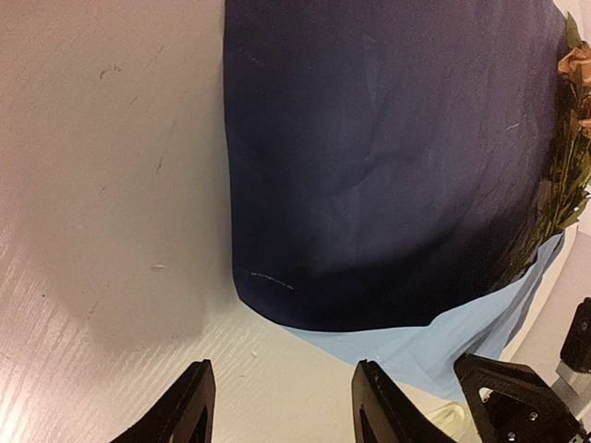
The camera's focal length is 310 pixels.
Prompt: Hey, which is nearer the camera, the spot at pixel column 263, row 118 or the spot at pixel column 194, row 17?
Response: spot at pixel column 194, row 17

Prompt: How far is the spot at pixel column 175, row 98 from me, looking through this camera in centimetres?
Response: 7.8

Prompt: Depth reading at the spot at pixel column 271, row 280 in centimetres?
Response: 11.6

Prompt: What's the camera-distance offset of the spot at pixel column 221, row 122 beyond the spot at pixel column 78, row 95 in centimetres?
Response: 2.2

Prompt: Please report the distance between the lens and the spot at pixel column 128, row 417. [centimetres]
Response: 10.3

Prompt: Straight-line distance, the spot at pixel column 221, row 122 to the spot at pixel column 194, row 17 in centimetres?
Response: 3.2

